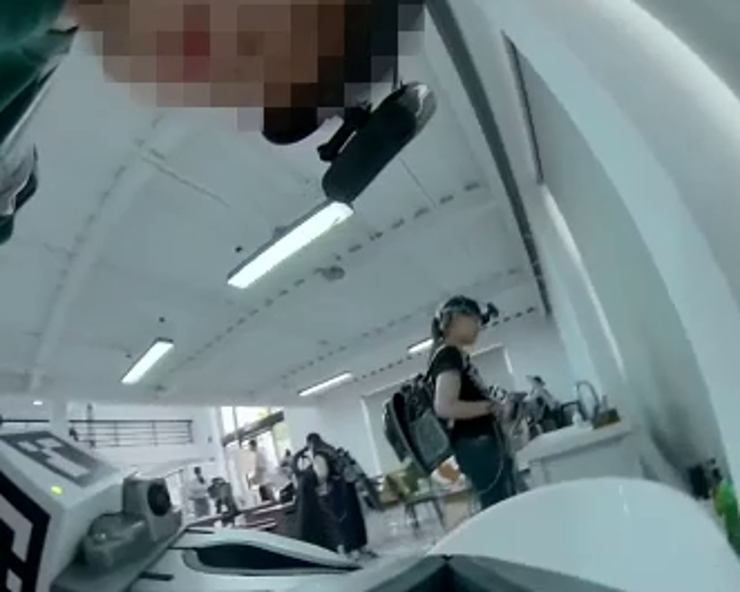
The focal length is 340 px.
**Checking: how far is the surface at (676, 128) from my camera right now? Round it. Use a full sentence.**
In camera coordinates, the surface at (676, 128) has a depth of 0.3m.

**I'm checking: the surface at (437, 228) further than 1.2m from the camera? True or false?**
true

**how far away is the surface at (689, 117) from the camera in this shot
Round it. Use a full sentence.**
The camera sees the surface at (689, 117) at a depth of 0.3m.

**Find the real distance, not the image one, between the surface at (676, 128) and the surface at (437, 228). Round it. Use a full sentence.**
The direct distance between the surface at (676, 128) and the surface at (437, 228) works out to 2.4m.

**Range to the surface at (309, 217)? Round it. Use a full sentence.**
Along the camera's viewing axis, the surface at (309, 217) is 2.2m out.

